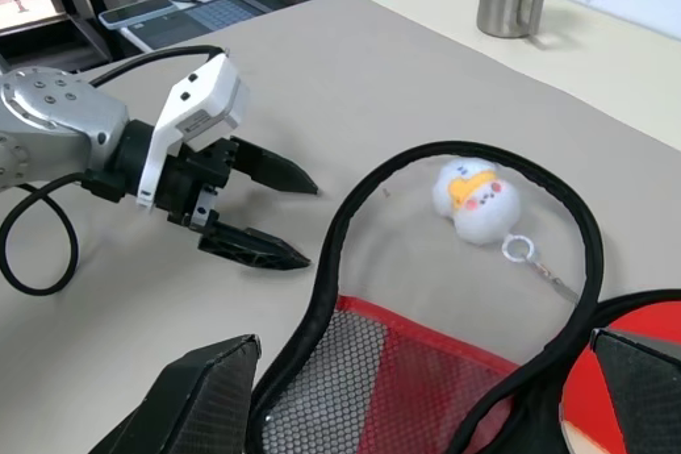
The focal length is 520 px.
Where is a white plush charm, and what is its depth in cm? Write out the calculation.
Position in the image: (480, 200)
Opposite edges: (445, 165), (507, 234)
Size in the image = √((507 - 445)² + (234 - 165)²) = 93 px
Actual size ≈ 6.6 cm
Distance from the camera = focal length × actual size / size in the image = 520 × 6.6 / 93 = 36.9 cm
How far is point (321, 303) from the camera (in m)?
0.311
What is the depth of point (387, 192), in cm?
41.4
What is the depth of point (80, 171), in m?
0.321
